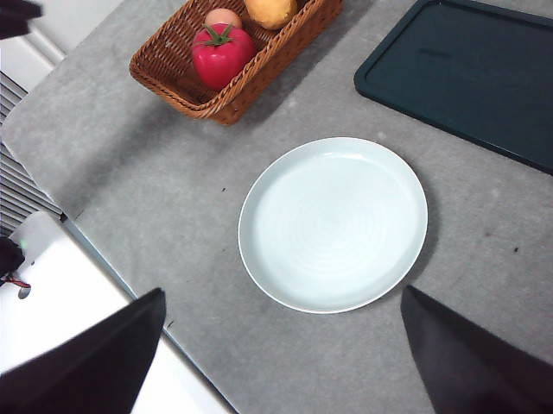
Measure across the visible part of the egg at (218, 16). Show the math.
Actual size ≈ 4.7 cm
Opposite edges: (206, 16), (240, 18)
Size in pixels = sqrt((240 - 206)^2 + (18 - 16)^2) = 34 px
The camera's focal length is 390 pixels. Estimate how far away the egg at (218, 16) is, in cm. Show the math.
Depth = focal length * actual size / size in pixels = 390 * 4.7 / 34 = 53.9 cm
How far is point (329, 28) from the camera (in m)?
0.519
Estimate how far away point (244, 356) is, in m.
0.363
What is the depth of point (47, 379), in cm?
7.3
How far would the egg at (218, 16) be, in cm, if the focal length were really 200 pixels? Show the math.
Depth = focal length * actual size / size in pixels = 200 * 4.7 / 34 = 27.6 cm
